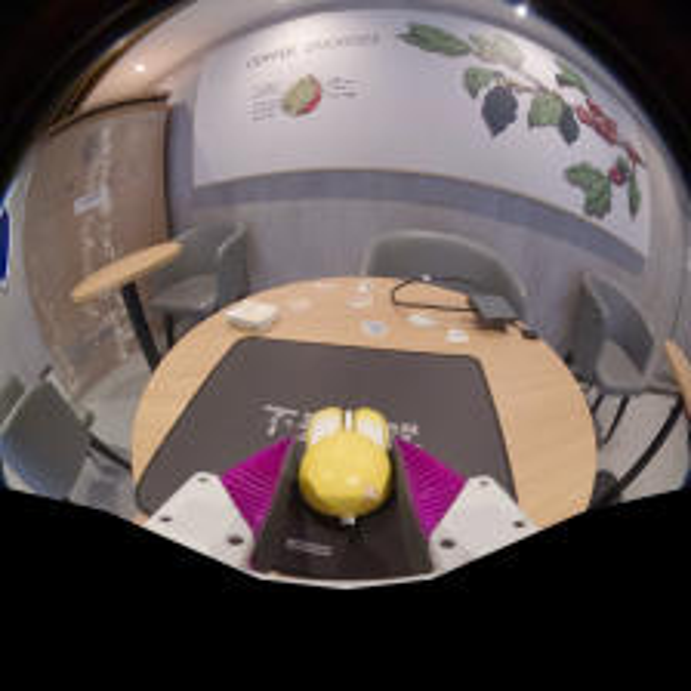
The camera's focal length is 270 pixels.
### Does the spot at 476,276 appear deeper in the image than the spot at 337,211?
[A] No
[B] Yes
A

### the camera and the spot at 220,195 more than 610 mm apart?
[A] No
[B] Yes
B

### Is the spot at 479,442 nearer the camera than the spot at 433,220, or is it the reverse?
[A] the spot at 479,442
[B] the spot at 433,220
A

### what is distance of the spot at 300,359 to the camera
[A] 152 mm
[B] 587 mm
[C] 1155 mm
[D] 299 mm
D

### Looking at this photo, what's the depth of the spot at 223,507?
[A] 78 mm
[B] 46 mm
A

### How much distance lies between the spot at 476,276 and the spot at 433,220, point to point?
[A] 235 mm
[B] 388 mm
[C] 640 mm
B

